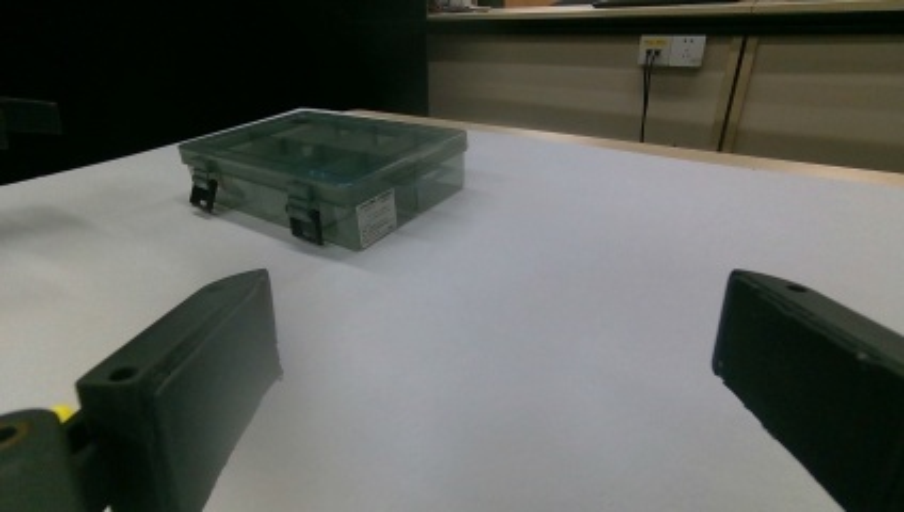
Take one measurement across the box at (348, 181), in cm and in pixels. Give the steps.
True size ≈ 21.3 cm
Edges: (182, 158), (450, 196)
Apparent size = √((450 − 182)² + (196 − 158)²) = 271 px
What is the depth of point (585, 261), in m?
0.271
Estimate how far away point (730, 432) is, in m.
0.164
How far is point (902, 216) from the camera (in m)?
0.292
